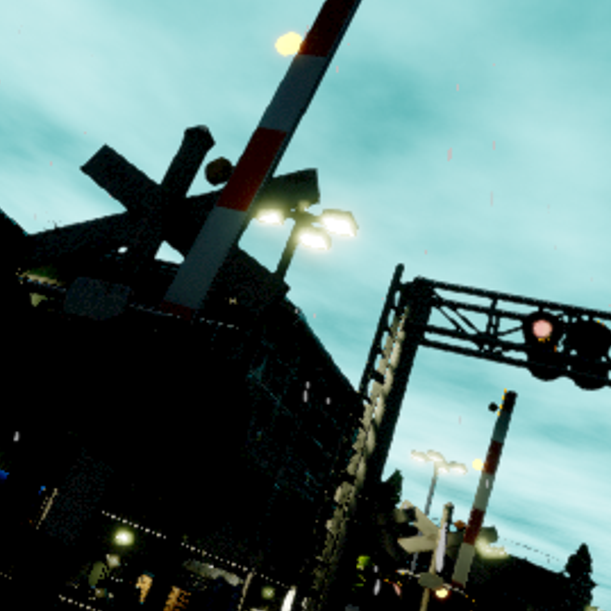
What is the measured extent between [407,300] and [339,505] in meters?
3.97

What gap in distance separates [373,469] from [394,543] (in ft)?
4.34

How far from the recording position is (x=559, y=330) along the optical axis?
12835 millimetres

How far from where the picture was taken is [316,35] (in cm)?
482

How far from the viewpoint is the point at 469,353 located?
14.3 metres

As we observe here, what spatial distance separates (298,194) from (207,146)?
752 millimetres

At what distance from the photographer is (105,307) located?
415cm

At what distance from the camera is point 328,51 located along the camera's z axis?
472 cm

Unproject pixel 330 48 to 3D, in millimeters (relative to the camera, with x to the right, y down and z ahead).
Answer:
(174, -1766, 4720)

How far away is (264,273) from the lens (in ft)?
14.1

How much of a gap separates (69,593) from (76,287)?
22.5 meters

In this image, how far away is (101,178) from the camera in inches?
198

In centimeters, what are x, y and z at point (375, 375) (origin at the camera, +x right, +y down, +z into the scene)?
(133, 117, 1397)

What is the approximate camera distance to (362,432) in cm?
1440

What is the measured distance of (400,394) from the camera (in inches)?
550

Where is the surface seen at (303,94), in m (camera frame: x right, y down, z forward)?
(-0.01, -1.41, 4.61)
